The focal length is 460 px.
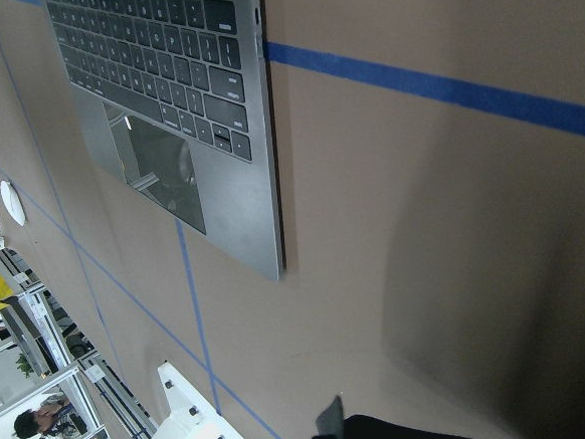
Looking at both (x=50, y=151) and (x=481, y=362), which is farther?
(x=50, y=151)

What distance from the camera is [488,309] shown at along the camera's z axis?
214 millimetres

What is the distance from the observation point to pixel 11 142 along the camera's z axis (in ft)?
2.602

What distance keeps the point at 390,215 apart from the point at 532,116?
86 mm

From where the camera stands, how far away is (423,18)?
176 millimetres

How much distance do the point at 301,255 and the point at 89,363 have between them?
5.748 ft

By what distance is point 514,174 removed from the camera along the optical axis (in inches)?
6.93

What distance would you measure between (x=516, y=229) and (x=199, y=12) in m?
0.199

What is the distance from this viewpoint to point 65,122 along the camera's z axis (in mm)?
540

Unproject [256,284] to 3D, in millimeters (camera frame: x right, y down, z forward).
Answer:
(-28, 52, 369)

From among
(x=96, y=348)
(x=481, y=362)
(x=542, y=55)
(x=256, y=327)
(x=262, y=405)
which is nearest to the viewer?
(x=542, y=55)

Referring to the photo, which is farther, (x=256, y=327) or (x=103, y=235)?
(x=103, y=235)

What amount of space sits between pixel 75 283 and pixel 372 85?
88.1cm

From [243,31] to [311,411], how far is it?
0.309m

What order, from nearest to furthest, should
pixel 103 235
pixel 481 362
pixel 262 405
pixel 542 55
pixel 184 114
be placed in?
pixel 542 55, pixel 481 362, pixel 184 114, pixel 262 405, pixel 103 235

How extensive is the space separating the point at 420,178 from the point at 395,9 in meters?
0.072

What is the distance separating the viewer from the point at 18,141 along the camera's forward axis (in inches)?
29.66

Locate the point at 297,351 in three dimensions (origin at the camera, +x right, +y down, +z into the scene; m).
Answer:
(0.004, 0.104, 0.369)

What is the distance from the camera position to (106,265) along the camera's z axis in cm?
69.2

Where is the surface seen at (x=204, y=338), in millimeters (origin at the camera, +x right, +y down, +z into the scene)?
(-97, 131, 517)

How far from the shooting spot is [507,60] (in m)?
0.160

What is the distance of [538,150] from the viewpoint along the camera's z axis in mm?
166

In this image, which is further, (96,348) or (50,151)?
(96,348)
